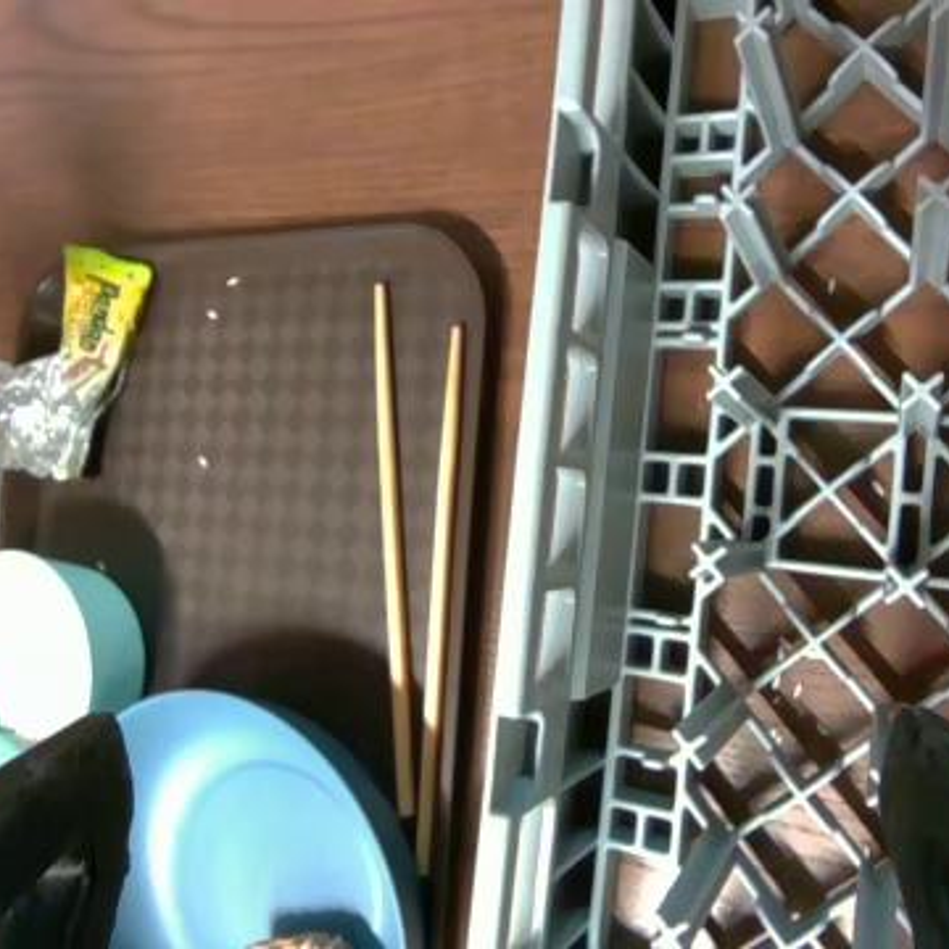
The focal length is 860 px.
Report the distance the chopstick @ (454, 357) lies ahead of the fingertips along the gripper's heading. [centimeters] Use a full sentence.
The approach-axis offset between the TCP and the chopstick @ (454, 357) is 28.8 centimeters.
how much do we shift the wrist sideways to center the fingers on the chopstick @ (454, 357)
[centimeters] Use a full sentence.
Measured left/right from the fingertips, the chopstick @ (454, 357) sits 2.7 centimeters left.
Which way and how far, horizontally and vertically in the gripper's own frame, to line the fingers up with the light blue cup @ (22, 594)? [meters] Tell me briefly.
Shift 0.257 meters left and 0.171 meters down.
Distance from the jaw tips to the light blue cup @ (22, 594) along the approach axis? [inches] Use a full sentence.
Ignoring sideways offset, the light blue cup @ (22, 594) is ahead of the fingertips along the gripper's pointing direction by 11.9 inches.
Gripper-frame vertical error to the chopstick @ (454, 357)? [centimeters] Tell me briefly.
Move 3.9 centimeters down.
